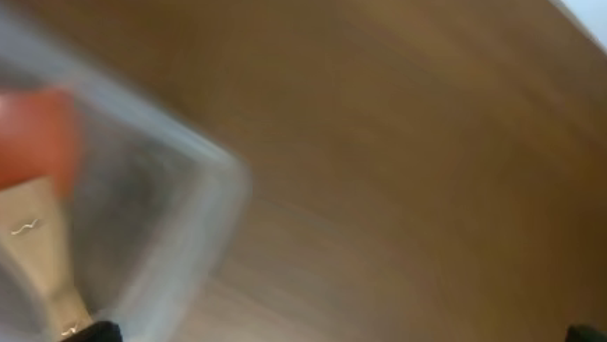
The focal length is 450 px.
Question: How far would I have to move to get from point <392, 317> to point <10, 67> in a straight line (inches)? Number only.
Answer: 14.0

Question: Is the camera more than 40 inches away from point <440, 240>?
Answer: no

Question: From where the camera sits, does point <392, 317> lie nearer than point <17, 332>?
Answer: no

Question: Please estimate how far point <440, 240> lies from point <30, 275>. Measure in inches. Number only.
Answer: 13.2

